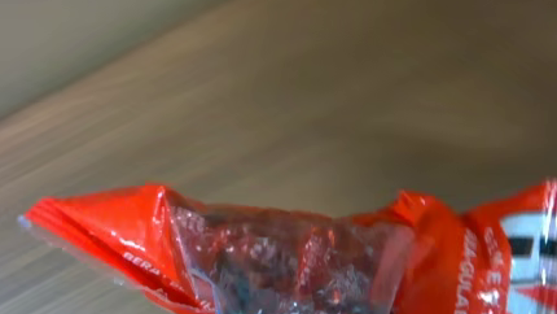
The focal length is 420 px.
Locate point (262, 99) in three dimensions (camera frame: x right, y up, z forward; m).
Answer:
(-0.010, 0.037, 0.274)

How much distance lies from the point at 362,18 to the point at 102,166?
0.643 feet

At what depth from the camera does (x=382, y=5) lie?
0.969 feet

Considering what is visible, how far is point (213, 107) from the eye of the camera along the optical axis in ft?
0.897

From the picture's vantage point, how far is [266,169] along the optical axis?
0.850 feet

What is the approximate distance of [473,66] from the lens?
0.279 m

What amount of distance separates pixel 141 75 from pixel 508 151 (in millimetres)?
242

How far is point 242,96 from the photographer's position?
275mm

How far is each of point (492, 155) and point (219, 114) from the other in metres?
0.176

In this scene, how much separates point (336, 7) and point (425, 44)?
2.66 inches

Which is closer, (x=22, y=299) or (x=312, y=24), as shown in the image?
(x=22, y=299)

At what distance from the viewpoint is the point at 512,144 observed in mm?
260

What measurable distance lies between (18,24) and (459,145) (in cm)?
26.8

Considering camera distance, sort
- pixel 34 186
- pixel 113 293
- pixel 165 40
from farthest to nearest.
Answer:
pixel 165 40 > pixel 34 186 > pixel 113 293

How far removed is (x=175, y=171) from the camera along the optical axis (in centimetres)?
26.0

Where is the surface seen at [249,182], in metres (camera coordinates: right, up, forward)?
(-0.017, -0.015, 0.257)

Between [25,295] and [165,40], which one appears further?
[165,40]

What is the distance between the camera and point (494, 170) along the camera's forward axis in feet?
0.836

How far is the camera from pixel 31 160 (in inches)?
10.43

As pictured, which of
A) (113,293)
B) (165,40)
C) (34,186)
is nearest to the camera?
(113,293)

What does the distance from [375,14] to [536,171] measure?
5.90 inches

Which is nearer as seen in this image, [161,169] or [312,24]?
[161,169]

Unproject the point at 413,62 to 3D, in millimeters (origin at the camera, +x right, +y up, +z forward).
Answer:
(92, 64, 280)
